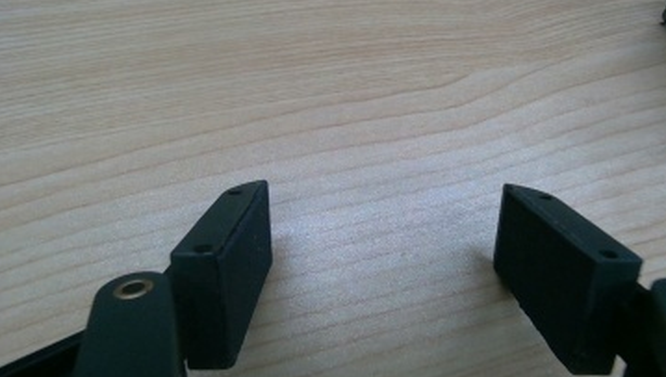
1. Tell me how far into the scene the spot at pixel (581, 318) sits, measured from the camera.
6.6 centimeters
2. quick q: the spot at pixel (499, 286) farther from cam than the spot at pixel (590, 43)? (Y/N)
N
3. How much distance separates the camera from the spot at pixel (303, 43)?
15.1 centimeters
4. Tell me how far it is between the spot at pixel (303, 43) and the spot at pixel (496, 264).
10.3 centimeters
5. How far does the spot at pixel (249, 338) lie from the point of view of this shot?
10.0 centimeters
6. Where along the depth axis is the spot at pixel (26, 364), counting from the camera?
6.0 centimeters
